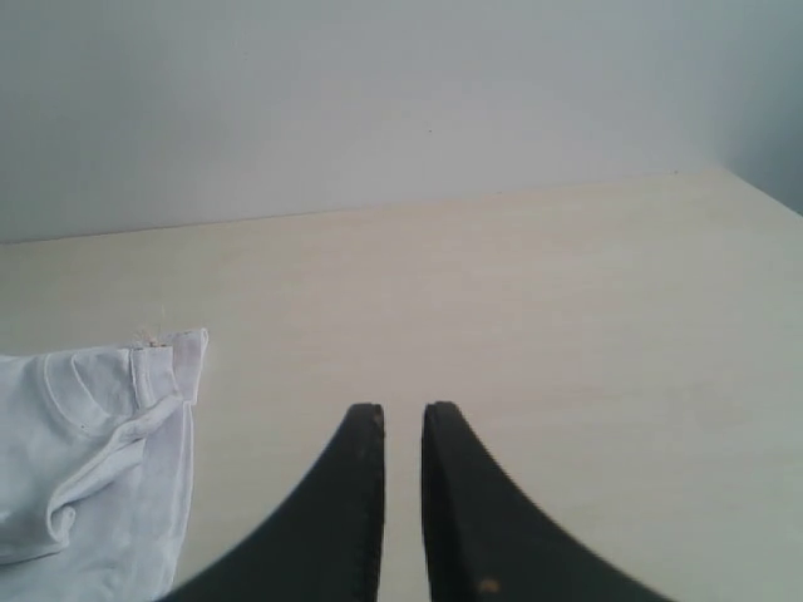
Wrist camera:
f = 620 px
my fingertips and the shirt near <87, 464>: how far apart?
270 mm

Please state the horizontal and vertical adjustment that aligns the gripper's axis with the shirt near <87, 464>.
left 162 mm, down 131 mm

